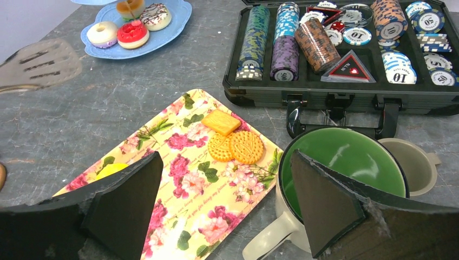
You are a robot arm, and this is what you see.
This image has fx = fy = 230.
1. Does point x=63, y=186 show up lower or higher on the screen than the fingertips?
Point x=63, y=186 is lower in the photo.
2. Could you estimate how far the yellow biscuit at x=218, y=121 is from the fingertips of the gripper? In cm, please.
My estimate: 20.5 centimetres.
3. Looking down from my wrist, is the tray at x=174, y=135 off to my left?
Yes
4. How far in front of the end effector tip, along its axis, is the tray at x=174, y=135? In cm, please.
Looks like 14.7 centimetres.
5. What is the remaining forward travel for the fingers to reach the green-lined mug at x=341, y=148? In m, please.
0.051 metres.
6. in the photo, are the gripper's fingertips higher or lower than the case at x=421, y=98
The gripper's fingertips are lower in the photo.
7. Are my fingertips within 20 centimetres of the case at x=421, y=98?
No
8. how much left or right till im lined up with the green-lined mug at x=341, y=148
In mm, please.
Roughly 114 millimetres to the right for the green-lined mug at x=341, y=148.
